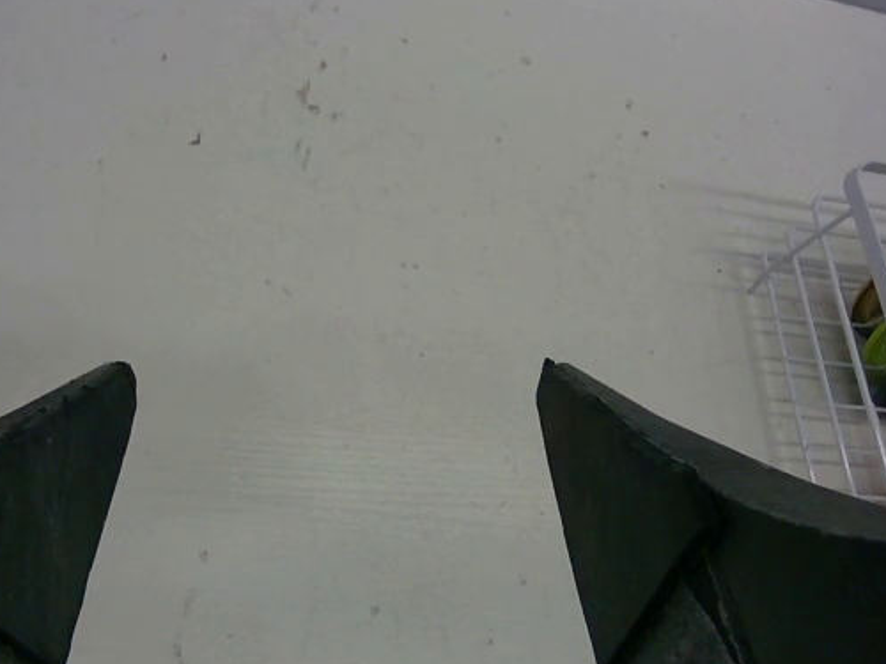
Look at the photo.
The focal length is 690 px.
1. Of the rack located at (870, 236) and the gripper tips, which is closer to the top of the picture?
the rack located at (870, 236)
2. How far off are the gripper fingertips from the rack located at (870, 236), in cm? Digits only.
39.8
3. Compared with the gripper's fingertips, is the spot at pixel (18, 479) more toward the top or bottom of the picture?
bottom
